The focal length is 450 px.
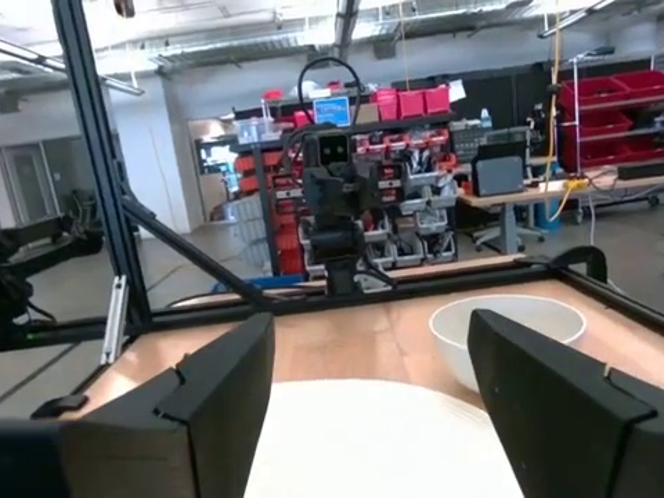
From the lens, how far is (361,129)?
211.1 centimetres

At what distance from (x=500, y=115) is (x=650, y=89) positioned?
1168 millimetres

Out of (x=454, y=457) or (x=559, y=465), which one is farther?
(x=454, y=457)

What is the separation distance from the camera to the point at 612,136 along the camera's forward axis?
3686mm

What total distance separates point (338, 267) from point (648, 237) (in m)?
3.85

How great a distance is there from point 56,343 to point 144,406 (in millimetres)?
840

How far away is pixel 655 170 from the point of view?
2225 millimetres

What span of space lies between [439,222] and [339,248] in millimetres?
1580

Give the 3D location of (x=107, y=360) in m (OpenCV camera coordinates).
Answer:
(-0.332, 0.165, 0.651)

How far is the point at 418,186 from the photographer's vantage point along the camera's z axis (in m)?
2.21

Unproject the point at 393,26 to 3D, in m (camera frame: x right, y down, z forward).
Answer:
(0.619, -2.235, 4.487)

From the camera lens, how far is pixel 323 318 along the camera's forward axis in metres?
0.71

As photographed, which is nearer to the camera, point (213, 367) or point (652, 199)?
point (213, 367)

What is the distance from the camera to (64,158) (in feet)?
15.62

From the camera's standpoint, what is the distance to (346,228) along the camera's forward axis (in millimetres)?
727

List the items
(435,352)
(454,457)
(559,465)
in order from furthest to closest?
(435,352), (454,457), (559,465)

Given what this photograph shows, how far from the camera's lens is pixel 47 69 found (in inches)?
175.54
